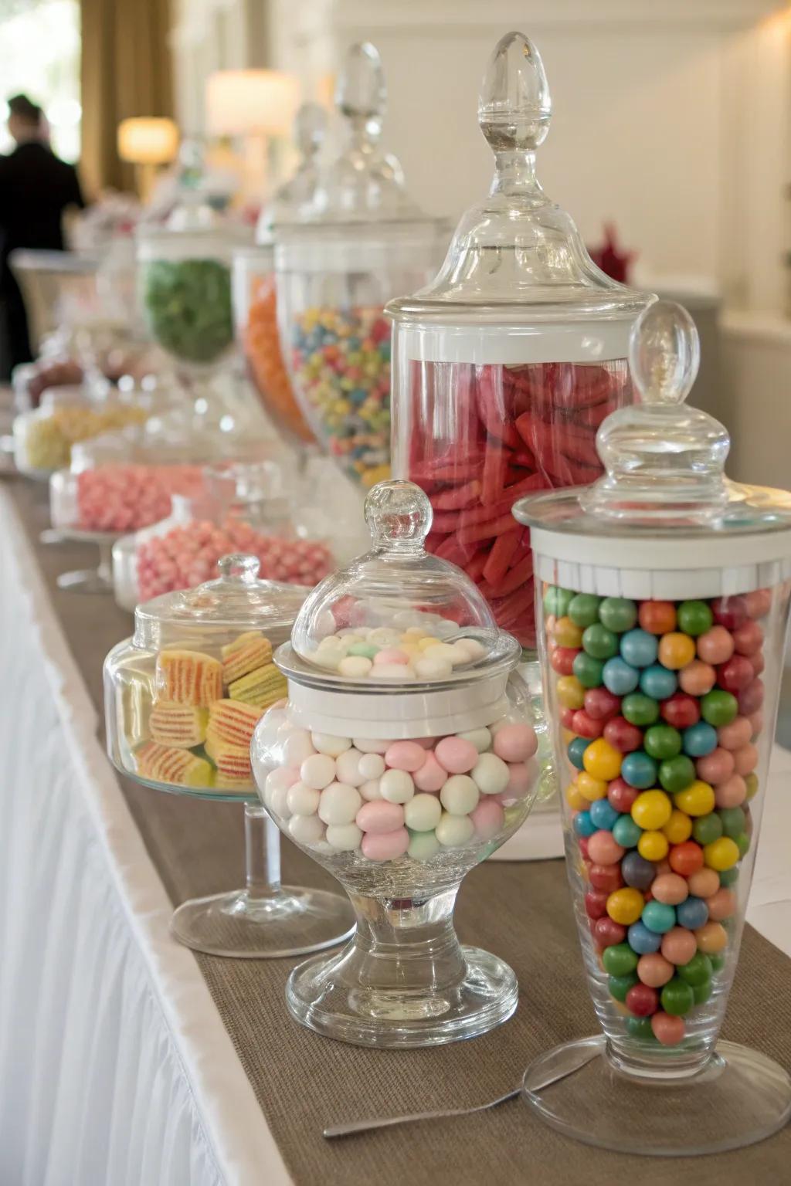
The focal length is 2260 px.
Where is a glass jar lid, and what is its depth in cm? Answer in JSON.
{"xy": [522, 232], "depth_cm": 121.9}
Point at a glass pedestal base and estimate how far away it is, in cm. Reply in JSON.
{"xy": [405, 1006], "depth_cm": 106.6}
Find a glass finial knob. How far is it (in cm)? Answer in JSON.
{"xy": [515, 96], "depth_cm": 118.8}
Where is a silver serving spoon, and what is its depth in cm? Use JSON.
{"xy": [452, 1110], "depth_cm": 99.4}
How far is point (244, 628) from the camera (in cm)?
115.9
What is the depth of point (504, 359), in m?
1.19
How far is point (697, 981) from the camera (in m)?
0.98
